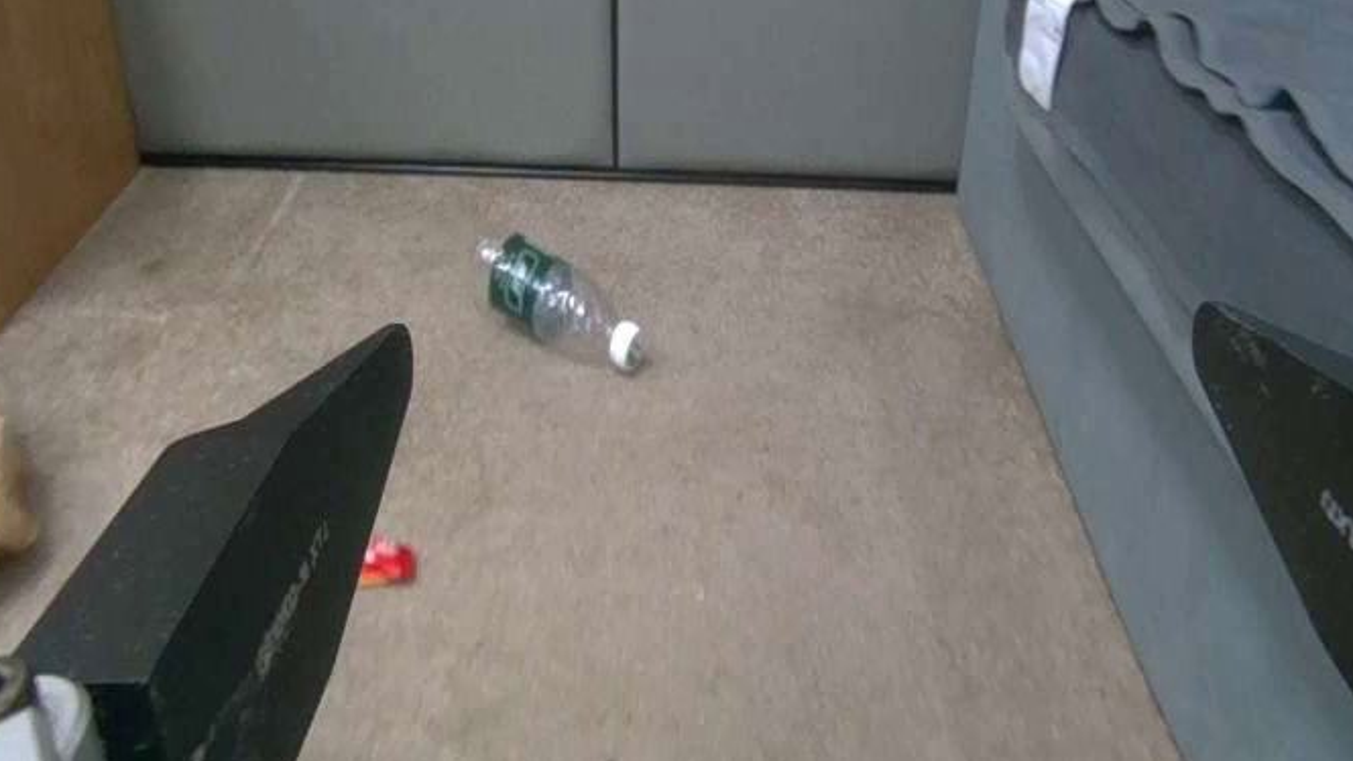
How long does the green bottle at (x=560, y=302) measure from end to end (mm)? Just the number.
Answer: 181
